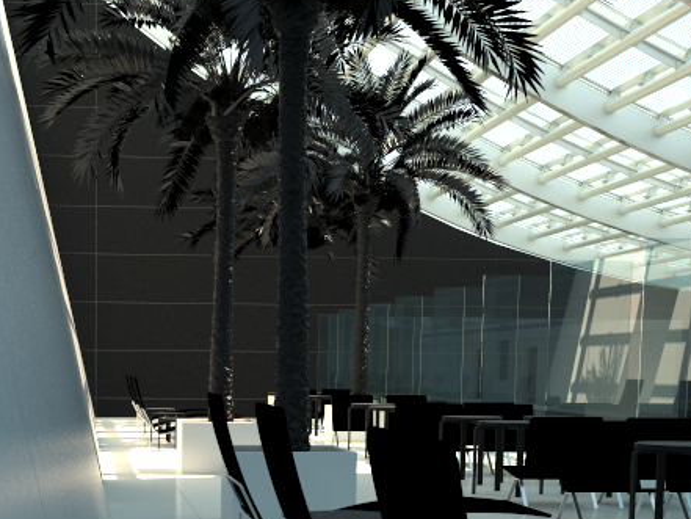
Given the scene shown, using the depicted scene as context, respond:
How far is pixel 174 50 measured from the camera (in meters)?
13.2

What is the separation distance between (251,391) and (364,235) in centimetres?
1186

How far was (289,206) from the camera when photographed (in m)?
11.6

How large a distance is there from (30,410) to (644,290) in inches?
501

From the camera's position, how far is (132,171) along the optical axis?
35919 millimetres

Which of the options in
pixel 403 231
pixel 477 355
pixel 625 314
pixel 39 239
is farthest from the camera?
pixel 403 231

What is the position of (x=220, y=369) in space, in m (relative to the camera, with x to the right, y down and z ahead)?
(-1.55, 1.35, 17.13)

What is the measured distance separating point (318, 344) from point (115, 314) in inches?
221

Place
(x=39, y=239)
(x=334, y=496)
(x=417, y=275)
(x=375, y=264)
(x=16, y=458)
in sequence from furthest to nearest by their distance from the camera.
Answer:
1. (x=417, y=275)
2. (x=375, y=264)
3. (x=334, y=496)
4. (x=39, y=239)
5. (x=16, y=458)

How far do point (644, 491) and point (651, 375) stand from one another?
2843mm

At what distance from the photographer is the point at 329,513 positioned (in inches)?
295

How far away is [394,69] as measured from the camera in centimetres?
2366

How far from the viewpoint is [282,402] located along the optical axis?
11420mm

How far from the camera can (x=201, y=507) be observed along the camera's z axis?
12.7 metres

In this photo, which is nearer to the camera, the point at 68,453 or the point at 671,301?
the point at 68,453

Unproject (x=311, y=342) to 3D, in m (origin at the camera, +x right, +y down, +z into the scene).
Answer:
(-0.90, 2.17, 36.46)

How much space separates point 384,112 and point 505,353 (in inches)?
159

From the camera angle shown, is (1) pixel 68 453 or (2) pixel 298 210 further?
(2) pixel 298 210

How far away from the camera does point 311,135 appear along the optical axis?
80.8 feet

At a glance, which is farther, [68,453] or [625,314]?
[625,314]

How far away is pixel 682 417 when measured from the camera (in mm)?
13363

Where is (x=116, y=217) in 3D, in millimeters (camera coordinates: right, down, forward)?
(-5905, -1105, 35780)

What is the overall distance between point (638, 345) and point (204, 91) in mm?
6075
